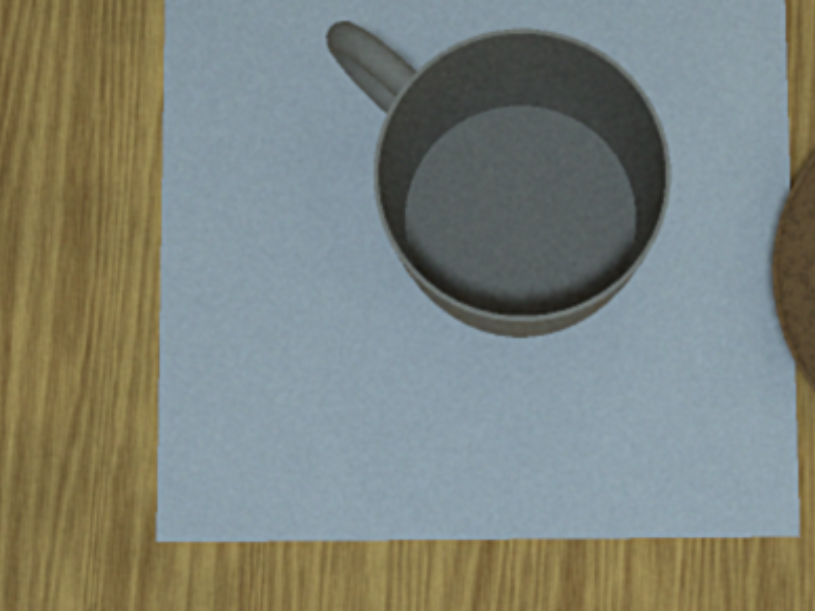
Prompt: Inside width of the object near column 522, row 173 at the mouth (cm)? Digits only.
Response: 8.4

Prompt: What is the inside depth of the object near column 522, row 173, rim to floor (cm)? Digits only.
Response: 7.0

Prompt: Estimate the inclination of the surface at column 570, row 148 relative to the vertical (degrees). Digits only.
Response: 90

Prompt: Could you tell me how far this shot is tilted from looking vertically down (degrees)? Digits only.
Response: 8

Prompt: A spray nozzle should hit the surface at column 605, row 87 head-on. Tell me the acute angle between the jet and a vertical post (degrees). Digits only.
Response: 89

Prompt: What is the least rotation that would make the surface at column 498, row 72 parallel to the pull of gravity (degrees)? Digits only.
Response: 2

